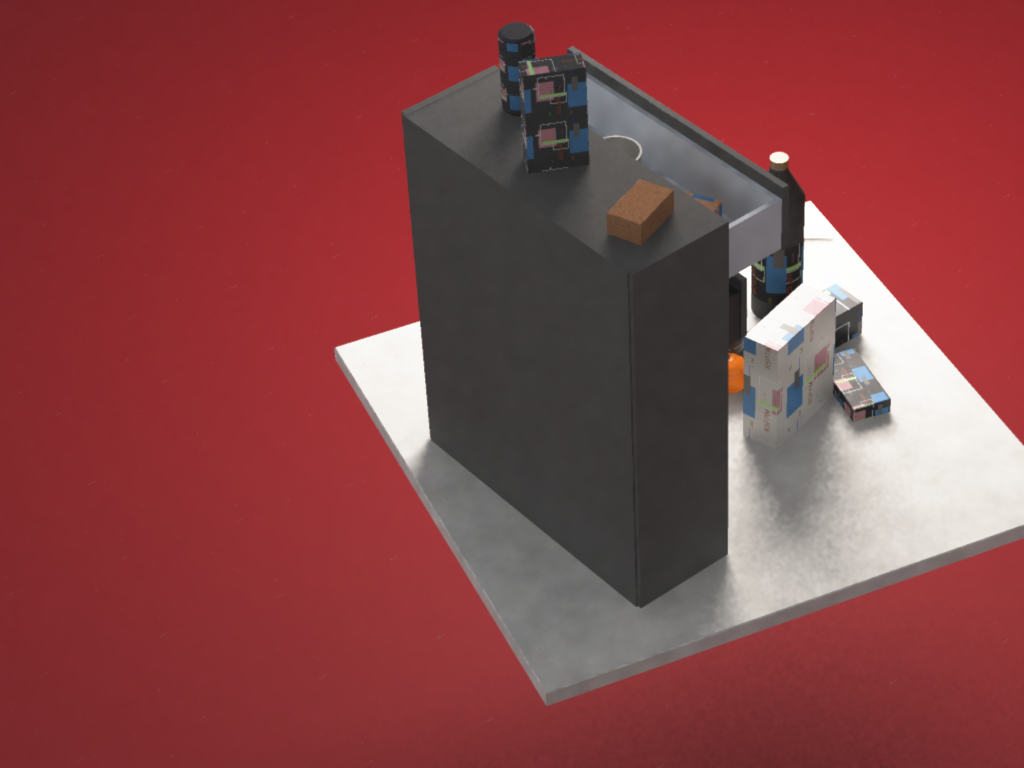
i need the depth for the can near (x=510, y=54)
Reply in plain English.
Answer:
The depth is 4.12 meters.
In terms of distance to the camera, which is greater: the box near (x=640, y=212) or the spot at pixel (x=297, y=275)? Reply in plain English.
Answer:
The spot at pixel (x=297, y=275) is more distant.
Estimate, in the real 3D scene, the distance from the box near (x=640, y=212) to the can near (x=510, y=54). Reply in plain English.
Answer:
Around 0.35 meters.
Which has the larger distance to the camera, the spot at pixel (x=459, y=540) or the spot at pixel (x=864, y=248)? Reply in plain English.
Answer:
I think the spot at pixel (x=864, y=248).
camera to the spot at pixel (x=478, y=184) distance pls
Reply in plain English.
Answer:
Roughly 4.12 meters from the viewpoint.
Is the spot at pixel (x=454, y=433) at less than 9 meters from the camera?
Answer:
yes
